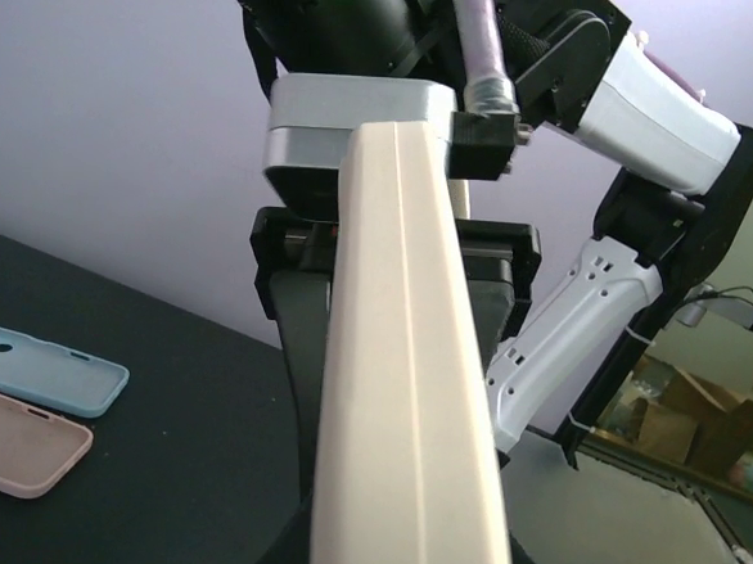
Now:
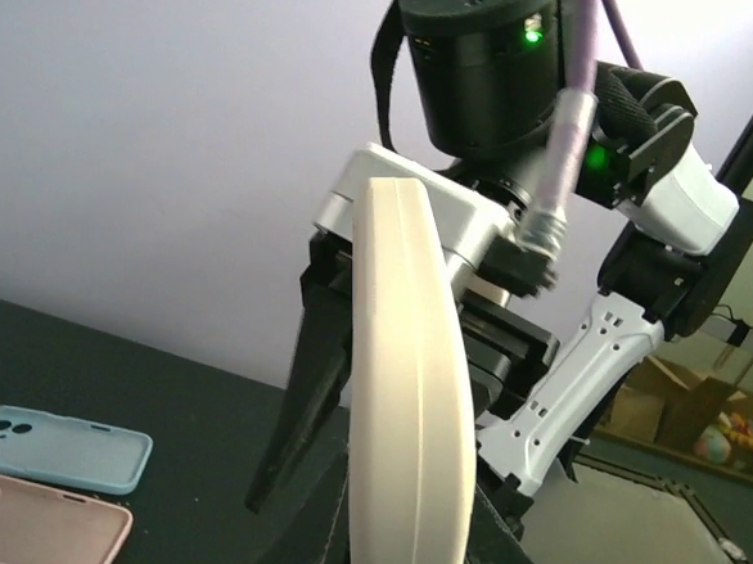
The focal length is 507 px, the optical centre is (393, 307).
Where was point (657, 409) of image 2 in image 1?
[689, 429]
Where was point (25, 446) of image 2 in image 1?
[1, 363]
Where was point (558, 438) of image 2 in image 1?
[535, 390]
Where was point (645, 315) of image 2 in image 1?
[638, 259]
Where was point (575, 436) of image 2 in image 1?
[574, 418]
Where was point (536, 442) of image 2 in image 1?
[510, 391]
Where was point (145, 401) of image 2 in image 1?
[132, 339]
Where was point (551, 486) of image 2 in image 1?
[548, 469]
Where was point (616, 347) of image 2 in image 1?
[604, 293]
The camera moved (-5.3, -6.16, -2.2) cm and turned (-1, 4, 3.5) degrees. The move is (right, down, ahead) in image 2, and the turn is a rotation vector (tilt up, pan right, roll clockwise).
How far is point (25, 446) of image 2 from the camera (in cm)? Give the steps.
Same point in image 1: (1, 363)
Lens distortion: small
With the camera's turn undone = (1, 363) rotated by (1, -4, -3.5) degrees = (-54, 383)
Shift in x = -54 - 25 = -79 px
Pixels from centre = -54 - 393 = -447 px
Depth = (focal length * move right - pixels from centre * move ahead) / shift = (507 * (-5.3) - (-447) * (-2.2)) / (-79) = (-2687.1 - 983.4) / (-79) = -3670.5 / (-79) = 46.5 cm
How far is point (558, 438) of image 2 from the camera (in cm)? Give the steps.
Same point in image 1: (535, 390)
Lens distortion: small
With the camera's turn undone = (535, 390) rotated by (1, -4, -3.5) degrees = (502, 372)
Shift in y = 372 - 438 = -66 px
Pixels from centre = 372 - 307 = 65 px
Depth = (focal length * move down - pixels from centre * move ahead) / shift = (507 * (-6.16) - 65 * (-2.2)) / (-66) = (-3123.12 - (-143)) / (-66) = -2980.12 / (-66) = 45.2 cm
